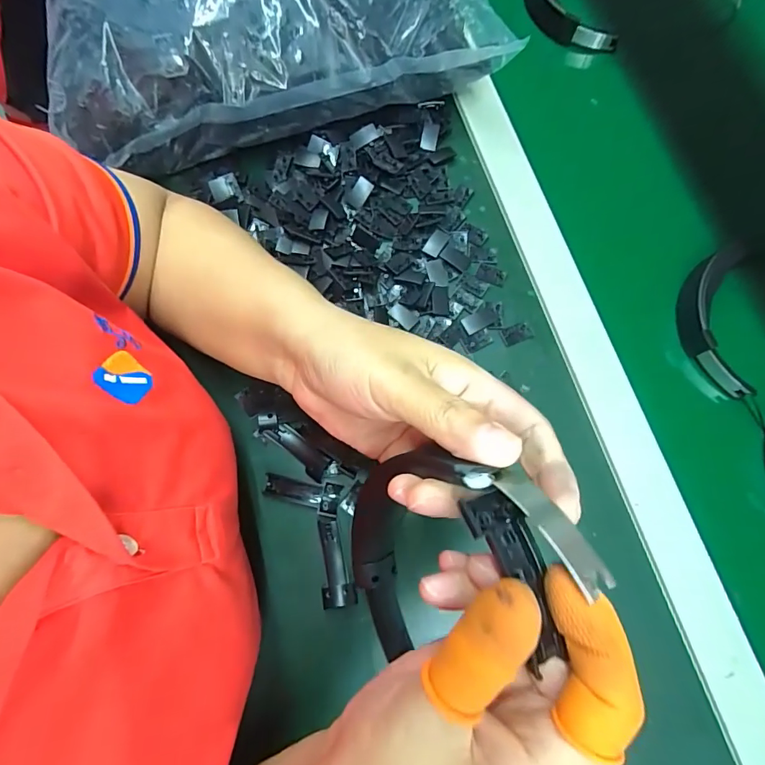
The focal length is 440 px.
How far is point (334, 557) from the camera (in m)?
0.32
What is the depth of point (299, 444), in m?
0.34
